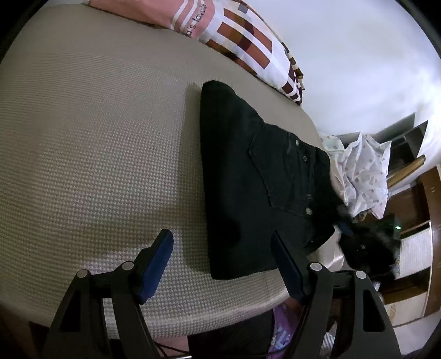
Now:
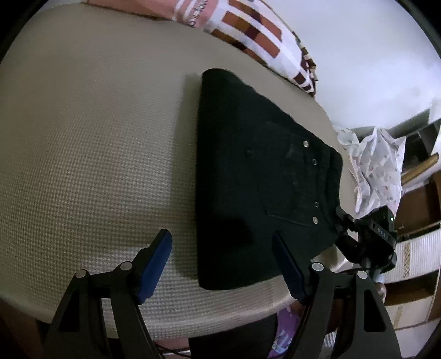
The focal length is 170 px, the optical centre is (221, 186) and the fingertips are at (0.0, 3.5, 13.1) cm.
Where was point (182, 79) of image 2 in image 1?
[183, 88]
